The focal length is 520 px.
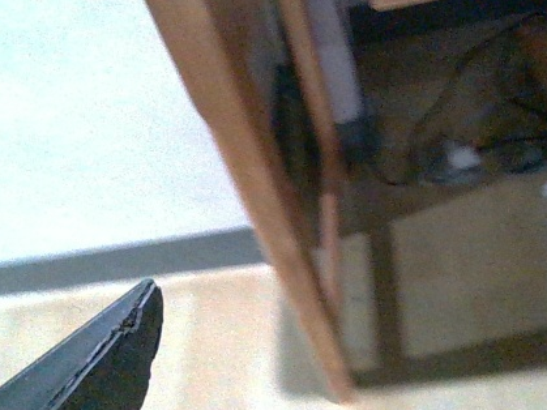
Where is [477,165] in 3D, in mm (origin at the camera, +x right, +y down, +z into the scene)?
(416, -81, 1029)

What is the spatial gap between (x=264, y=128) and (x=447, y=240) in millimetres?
622

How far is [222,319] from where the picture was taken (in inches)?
37.27

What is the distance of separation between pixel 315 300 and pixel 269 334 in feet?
1.163

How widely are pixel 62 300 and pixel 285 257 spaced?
28.04 inches

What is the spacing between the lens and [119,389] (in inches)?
3.39

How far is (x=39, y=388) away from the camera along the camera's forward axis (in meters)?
0.073

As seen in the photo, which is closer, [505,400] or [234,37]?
[234,37]

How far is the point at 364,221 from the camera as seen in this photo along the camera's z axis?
3.301 ft

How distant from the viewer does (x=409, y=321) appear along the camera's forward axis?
847mm

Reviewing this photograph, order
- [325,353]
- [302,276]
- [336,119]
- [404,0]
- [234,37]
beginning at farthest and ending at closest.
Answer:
[336,119] > [325,353] > [302,276] > [234,37] > [404,0]

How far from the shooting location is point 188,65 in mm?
349

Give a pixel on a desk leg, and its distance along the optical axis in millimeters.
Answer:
[231,133], 391 millimeters

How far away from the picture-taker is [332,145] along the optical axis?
999mm

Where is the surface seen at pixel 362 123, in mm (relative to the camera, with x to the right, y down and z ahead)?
(182, -167, 1051)

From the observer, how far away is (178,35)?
33.2 centimetres

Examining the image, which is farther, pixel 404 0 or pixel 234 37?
pixel 234 37

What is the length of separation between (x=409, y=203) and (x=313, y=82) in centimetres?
30.8
